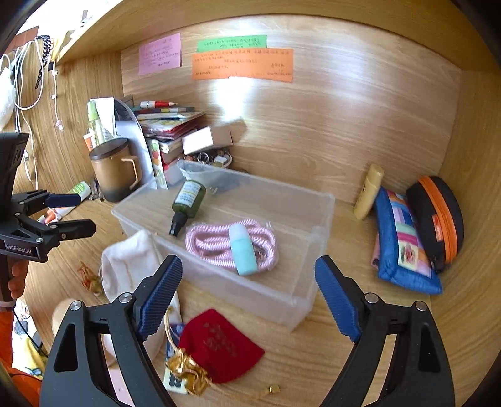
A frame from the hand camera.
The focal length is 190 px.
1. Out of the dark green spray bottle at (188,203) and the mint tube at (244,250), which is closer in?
The mint tube is nearer the lens.
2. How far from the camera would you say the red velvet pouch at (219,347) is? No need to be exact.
Approximately 14 centimetres.
